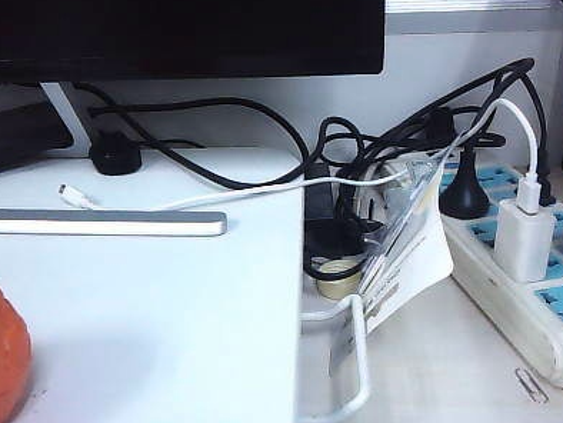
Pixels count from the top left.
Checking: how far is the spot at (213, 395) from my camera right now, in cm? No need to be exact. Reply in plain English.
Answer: Approximately 27 centimeters.
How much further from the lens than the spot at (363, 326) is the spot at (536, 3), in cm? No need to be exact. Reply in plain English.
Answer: 21 centimeters behind.
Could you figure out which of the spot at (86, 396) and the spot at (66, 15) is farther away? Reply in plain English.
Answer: Looks like the spot at (66, 15).
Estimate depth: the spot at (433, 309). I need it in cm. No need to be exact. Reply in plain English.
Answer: I'd estimate 42 centimeters.
